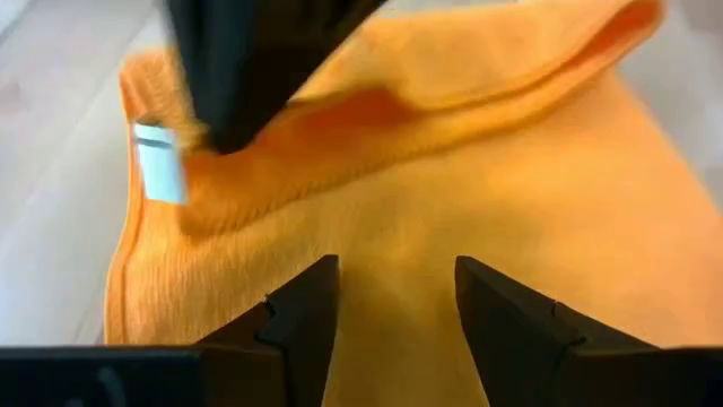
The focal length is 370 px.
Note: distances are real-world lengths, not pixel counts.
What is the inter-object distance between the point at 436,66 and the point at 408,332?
9.2 centimetres

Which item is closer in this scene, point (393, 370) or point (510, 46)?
point (393, 370)

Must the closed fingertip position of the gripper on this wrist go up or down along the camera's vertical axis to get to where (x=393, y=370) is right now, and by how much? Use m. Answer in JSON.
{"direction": "down", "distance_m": 0.025}

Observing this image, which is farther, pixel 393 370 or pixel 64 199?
pixel 64 199

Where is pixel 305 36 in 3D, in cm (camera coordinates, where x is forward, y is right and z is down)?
(6.8, -1.1, -3.2)

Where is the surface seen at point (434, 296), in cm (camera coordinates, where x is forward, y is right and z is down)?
(10.6, 2.0, 2.6)

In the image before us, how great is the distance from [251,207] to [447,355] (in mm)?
71

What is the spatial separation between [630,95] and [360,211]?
0.122 m

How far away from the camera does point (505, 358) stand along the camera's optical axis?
0.250 ft

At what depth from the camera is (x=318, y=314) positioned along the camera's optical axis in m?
0.078

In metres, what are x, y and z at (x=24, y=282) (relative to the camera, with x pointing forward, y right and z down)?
(0.109, -0.102, 0.022)

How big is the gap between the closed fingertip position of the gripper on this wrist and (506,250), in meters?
0.035

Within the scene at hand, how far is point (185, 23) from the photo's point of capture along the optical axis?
0.064m

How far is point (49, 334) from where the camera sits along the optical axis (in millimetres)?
102

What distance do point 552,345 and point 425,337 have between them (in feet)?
0.151

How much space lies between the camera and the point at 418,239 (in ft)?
0.372

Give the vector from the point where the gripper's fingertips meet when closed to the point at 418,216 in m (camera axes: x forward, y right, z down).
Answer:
(0.008, 0.007, -0.016)

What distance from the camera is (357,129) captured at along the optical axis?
12.5 cm

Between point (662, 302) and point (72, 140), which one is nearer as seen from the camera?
point (662, 302)

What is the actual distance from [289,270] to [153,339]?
0.039 m

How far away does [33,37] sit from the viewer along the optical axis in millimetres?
159

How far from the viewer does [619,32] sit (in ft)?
0.448

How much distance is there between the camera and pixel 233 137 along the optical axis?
3.17 inches

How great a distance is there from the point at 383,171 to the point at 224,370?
0.305ft

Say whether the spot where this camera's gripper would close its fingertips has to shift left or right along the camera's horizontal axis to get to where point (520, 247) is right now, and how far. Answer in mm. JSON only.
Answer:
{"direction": "right", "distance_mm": 39}
